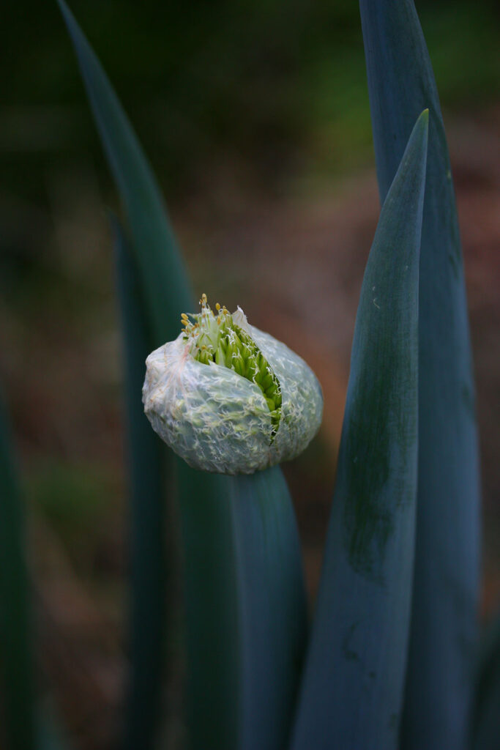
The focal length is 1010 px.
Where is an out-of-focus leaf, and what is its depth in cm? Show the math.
Location: (211, 504)
Opposite edges: (58, 0), (274, 745)
Size in the image = √((274 - 58)² + (745 - 0)²) = 776 px
Real size ≈ 19.0 cm
Depth = focal length · real size / size in the image = 1010 · 19.0 / 776 = 24.7 cm
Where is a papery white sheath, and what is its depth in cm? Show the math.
Location: (230, 395)
Opposite edges: (150, 354), (313, 436)
Size in the image = √((313 - 150)² + (436 - 354)²) = 182 px
Real size ≈ 3.5 cm
Depth = focal length · real size / size in the image = 1010 · 3.5 / 182 = 19.4 cm
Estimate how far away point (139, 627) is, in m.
0.294
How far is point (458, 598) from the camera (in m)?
0.240
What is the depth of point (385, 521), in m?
0.202
